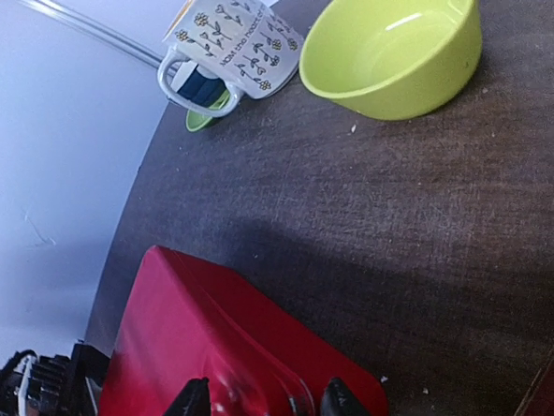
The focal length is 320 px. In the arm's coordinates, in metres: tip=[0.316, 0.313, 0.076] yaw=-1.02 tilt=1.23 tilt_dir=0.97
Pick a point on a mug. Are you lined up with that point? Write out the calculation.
Mug: pixel (247, 46)
Where the gripper would land if lowered straight down: (264, 393)
Gap right in the picture ≈ -0.011 m
Gap up in the picture ≈ 0.260 m
Picture right, in the arm's axes = (cos(yaw), sin(yaw)) = (cos(-1.02), sin(-1.02)) = (0.523, -0.852)
Picture up, in the arm's axes = (-sin(yaw), cos(yaw)) = (0.852, 0.523)
Move = gap right × picture right + gap up × picture up = -0.011 × (0.523, -0.852) + 0.260 × (0.852, 0.523) = (0.216, 0.145) m
Goal = tip + move = (0.316, 0.313) + (0.216, 0.145) = (0.532, 0.458) m
Length of the move = √(0.216² + 0.145²) = 0.260 m
Lined up (within 0.02 m)? 0.260 ≥ 0.02, so no
